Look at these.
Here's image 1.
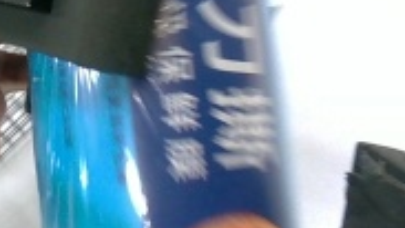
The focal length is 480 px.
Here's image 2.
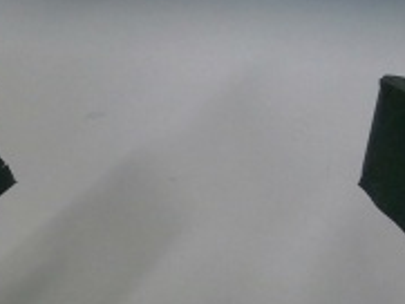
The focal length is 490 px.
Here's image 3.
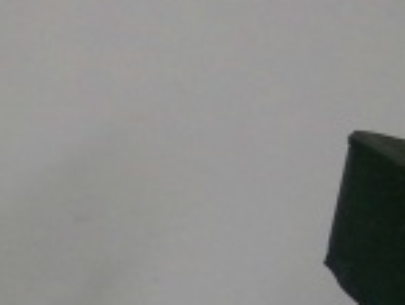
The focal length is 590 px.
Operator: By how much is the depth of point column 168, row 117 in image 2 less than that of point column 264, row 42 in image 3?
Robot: 10.1 cm.
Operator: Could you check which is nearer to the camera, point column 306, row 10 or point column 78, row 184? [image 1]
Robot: Point column 78, row 184.
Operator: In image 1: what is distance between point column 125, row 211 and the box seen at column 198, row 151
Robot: 2.1 cm.
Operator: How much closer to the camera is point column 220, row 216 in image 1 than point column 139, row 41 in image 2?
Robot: 5.7 cm.
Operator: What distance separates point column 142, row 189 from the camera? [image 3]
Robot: 20.2 cm.
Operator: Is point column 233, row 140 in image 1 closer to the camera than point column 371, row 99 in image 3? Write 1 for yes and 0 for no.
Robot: 1
